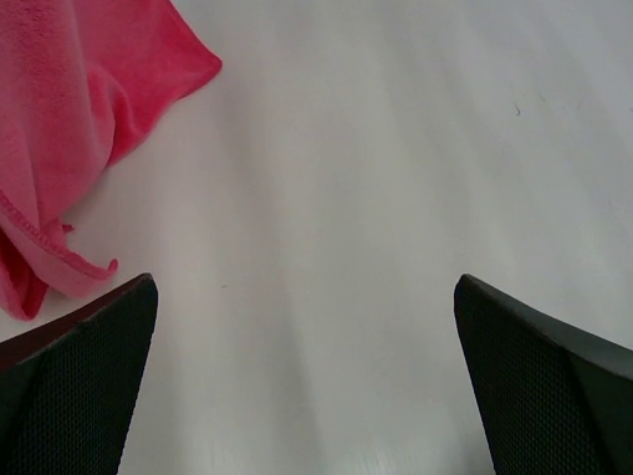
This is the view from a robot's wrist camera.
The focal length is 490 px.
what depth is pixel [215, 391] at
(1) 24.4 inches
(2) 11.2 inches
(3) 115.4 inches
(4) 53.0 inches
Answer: (2)
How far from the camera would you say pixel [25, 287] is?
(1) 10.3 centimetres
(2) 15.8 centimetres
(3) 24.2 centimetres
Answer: (3)
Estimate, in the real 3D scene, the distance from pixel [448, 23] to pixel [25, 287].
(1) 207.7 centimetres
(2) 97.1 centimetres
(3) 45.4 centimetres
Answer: (3)
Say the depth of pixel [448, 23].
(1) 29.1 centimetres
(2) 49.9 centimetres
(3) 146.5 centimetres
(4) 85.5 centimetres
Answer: (2)
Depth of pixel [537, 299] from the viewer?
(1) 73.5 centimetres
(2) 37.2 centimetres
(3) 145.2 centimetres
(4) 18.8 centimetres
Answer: (2)
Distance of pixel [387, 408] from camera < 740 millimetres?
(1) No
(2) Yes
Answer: (2)
